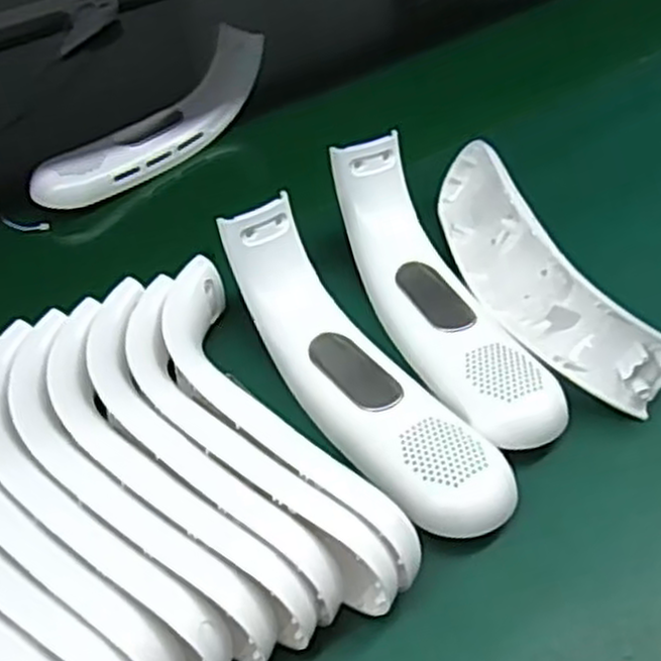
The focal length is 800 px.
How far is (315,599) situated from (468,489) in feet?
0.281

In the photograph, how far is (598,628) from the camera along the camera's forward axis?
31.7 centimetres

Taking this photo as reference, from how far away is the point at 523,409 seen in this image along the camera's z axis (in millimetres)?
368

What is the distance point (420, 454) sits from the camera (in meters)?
0.350

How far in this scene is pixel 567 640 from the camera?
311mm

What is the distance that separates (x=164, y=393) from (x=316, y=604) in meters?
0.116

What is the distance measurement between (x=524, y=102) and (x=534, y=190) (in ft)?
0.419

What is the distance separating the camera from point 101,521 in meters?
0.297

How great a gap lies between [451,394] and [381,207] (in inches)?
5.19

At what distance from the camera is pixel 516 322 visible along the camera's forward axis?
416 millimetres

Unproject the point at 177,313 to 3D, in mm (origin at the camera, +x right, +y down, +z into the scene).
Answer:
(-76, -8, 391)

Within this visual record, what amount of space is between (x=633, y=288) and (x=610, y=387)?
0.098 metres

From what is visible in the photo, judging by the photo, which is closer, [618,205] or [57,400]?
[57,400]

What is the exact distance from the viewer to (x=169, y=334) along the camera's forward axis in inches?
14.95

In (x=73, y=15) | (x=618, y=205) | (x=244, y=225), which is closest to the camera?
(x=244, y=225)

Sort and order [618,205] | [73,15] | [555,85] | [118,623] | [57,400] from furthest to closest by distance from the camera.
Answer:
[73,15], [555,85], [618,205], [57,400], [118,623]

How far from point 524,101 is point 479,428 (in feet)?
1.200

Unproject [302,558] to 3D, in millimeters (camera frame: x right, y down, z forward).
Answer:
(-10, 84, 291)

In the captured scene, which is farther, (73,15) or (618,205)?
(73,15)

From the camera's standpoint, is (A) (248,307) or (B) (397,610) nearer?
(B) (397,610)

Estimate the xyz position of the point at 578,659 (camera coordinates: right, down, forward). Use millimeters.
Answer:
(94, 125, 306)

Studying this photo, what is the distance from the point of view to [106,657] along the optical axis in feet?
0.866

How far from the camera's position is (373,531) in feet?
0.982
